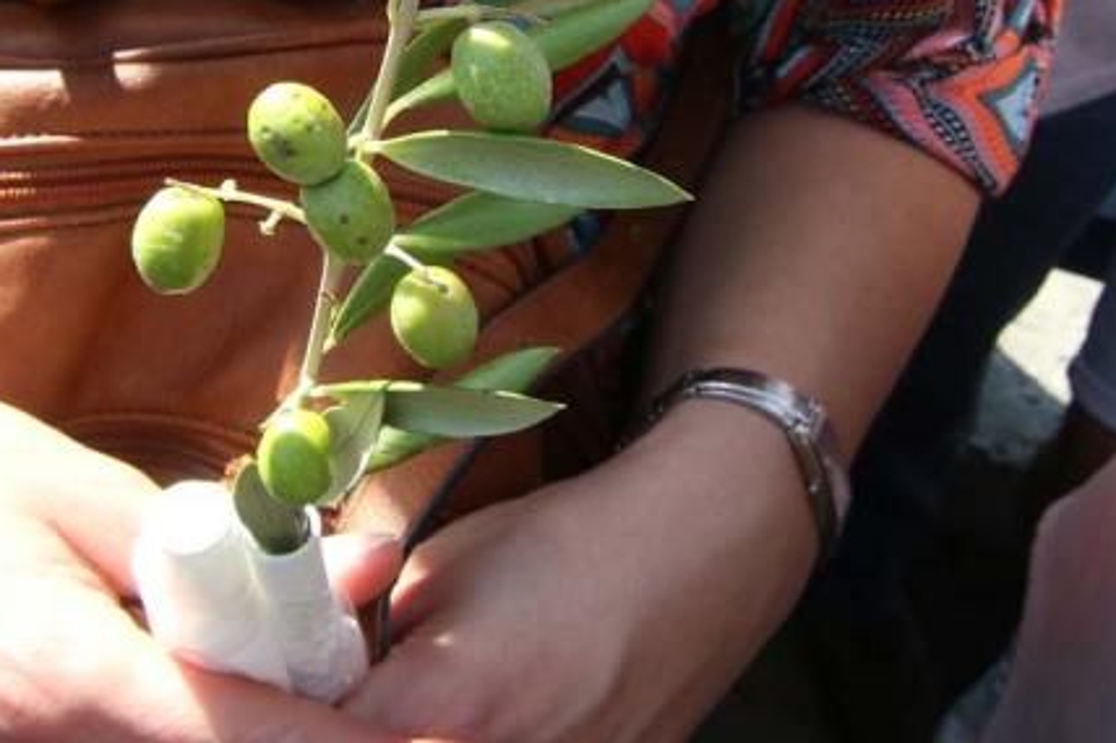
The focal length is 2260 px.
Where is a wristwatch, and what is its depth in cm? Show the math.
Location: (791, 426)
Edges: (694, 368), (846, 488)
Apparent span = sqrt((846 - 694)**2 + (488 - 368)**2) = 194 px
True span ~ 5.7 cm
Distance from the camera = focal length * true span / apparent span = 2260 * 5.7 / 194 = 66.4 cm
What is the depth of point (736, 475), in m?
0.651
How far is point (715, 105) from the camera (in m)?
0.721
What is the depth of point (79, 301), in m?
0.622
